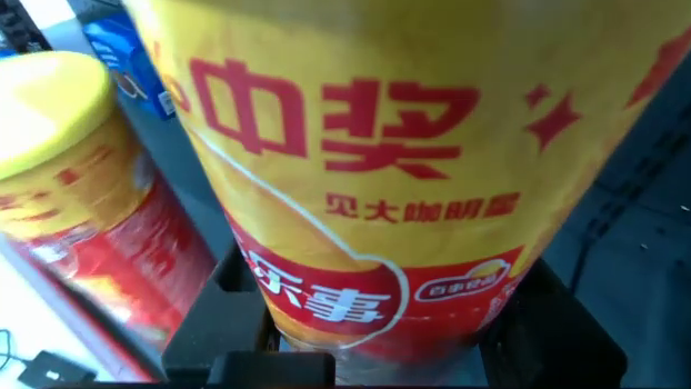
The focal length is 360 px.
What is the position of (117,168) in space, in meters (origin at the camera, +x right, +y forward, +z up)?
(-0.087, 0.139, 0.010)

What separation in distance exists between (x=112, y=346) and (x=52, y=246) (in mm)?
193

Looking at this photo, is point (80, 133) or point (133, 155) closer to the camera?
point (80, 133)

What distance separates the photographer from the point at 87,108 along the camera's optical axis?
0.398 feet

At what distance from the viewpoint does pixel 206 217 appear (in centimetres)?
36.5

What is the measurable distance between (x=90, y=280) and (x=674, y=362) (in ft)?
1.246

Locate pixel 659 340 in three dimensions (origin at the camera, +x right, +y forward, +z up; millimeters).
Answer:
(241, 276, -112)

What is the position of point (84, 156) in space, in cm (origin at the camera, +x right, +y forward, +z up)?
(-8.9, 12.4, 1.3)

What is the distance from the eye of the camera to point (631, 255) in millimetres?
319

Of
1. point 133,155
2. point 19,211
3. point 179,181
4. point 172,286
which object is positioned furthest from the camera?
point 179,181

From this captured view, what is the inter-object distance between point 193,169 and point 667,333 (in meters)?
0.465

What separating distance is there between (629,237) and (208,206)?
15.88 inches

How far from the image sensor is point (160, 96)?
17.29 inches

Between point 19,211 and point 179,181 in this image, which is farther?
point 179,181

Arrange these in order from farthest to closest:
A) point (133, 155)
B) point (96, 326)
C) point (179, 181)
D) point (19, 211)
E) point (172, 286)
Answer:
1. point (179, 181)
2. point (96, 326)
3. point (172, 286)
4. point (133, 155)
5. point (19, 211)

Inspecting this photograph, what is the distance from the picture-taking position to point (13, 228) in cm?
12.3

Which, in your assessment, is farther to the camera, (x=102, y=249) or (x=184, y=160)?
(x=184, y=160)

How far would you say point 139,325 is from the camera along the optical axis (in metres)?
0.199

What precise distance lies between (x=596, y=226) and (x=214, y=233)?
1.183 ft

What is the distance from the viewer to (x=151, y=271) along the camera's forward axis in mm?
176

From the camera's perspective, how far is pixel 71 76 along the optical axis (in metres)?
0.130

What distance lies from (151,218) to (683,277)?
1.316ft

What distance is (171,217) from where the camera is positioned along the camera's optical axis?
0.180 metres
